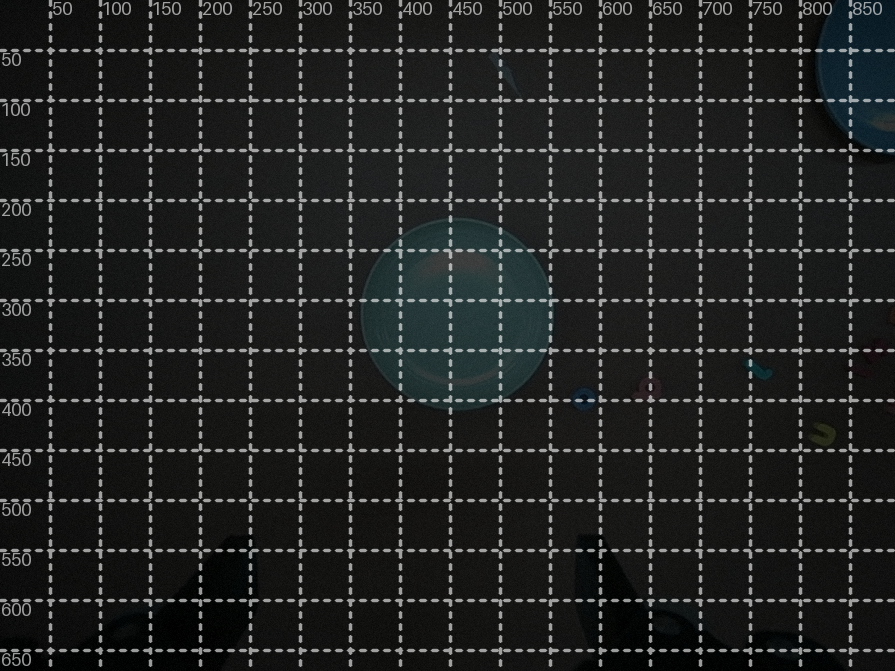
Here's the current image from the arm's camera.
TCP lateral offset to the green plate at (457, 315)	Right 16 millimetres
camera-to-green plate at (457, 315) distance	574 millimetres
